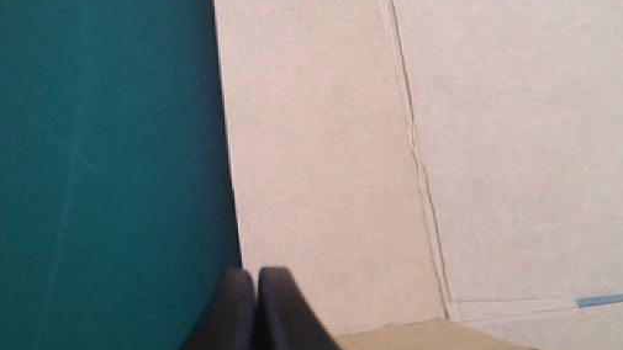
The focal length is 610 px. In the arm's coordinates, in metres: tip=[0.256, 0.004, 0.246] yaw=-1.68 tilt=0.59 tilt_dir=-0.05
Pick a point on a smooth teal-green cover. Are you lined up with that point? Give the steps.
Smooth teal-green cover: at (48, 226)
Where the gripper would land: (270, 301)
Error right in the picture ≈ -0.108 m
Error up in the picture ≈ 0.039 m
Picture right, in the arm's axes = (cos(yaw), sin(yaw)) = (cos(-1.68), sin(-1.68)) = (-0.109, -0.994)
Picture up, in the arm's axes = (-sin(yaw), cos(yaw)) = (0.994, -0.109)
Move = error right * picture right + error up * picture up = -0.108 * (-0.109, -0.994) + 0.039 * (0.994, -0.109) = (0.051, 0.103) m
Target = tip + move = (0.256, 0.004) + (0.051, 0.103) = (0.307, 0.107) m
Distance to move = sqrt(0.051^2 + 0.103^2) = 0.115 m
Lined up (within 0.02 m)? 0.115 >= 0.02, so no
